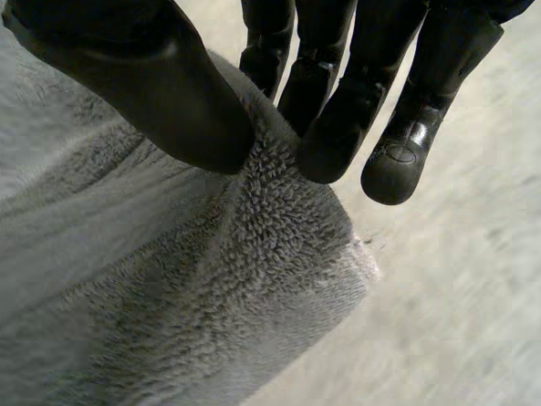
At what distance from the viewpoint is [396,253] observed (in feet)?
1.65

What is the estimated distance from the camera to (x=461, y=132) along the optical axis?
1.777ft

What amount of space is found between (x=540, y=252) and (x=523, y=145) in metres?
0.16

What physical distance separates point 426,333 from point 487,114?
344 mm

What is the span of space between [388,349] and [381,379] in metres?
0.04

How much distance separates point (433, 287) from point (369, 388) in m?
0.16

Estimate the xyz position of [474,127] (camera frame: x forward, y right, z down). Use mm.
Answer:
(543, 313, -116)

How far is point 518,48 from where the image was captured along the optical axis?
1.874ft

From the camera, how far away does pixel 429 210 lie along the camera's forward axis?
1.690ft

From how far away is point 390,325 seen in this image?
484 mm

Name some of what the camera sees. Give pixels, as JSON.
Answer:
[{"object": "towel", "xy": [169, 282]}]

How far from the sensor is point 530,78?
22.00 inches

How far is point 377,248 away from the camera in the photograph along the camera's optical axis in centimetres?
50.2

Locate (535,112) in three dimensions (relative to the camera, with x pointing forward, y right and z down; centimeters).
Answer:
(54.6, 40.9, -14.0)

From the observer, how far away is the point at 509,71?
56.3cm
